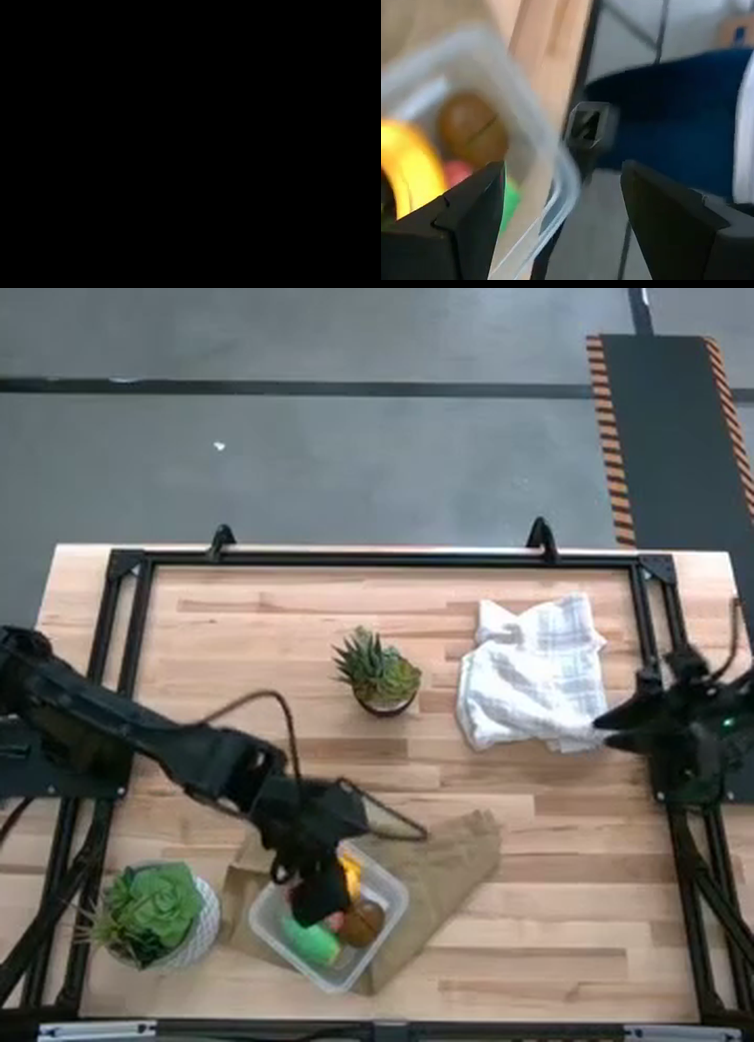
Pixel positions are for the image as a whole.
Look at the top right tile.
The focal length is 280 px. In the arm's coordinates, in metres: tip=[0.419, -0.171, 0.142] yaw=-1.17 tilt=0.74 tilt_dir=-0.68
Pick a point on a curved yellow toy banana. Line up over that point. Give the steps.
Curved yellow toy banana: pixel (412, 171)
Spot straight below the gripper: (446, 147)
Gap right in the image ≈ -0.033 m
Gap up in the image ≈ -0.010 m
Image right, in the arm's axes = (cos(yaw), sin(yaw)) = (cos(-1.17), sin(-1.17)) = (0.390, -0.921)
Image up, in the arm's axes = (-sin(yaw), cos(yaw)) = (0.921, 0.390)
Move = gap right × image right + gap up × image up = -0.033 × (0.390, -0.921) + (-0.010) × (0.921, 0.390) = (-0.022, 0.026) m
Goal = tip + move = (0.419, -0.171) + (-0.022, 0.026) = (0.397, -0.145) m
Length of the move = √((-0.022)² + 0.026²) = 0.034 m
Lined up already (within 0.02 m)? 0.034 ≥ 0.02, so no
